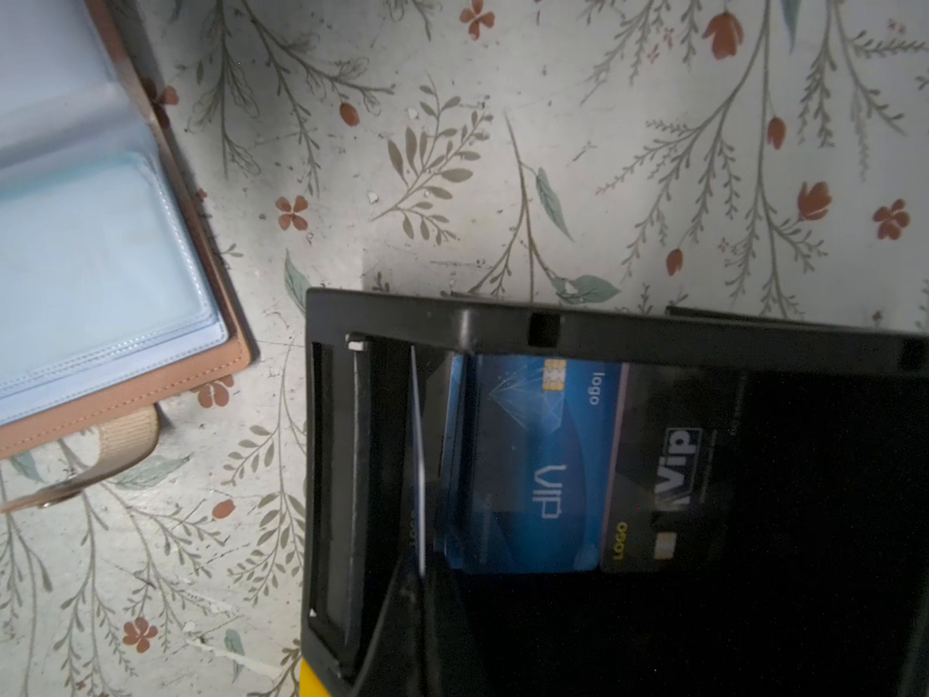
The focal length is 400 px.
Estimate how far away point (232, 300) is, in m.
0.149
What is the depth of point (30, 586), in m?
0.157
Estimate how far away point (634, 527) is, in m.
0.161
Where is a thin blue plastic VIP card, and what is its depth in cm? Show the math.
Location: (531, 424)
Edge pixels: (443, 459), (608, 474)
Size in pixels = √((608 − 443)² + (474 − 459)²) = 166 px
Physical size ≈ 6.5 cm
Depth = focal length × physical size / size in pixels = 400 × 6.5 / 166 = 15.7 cm
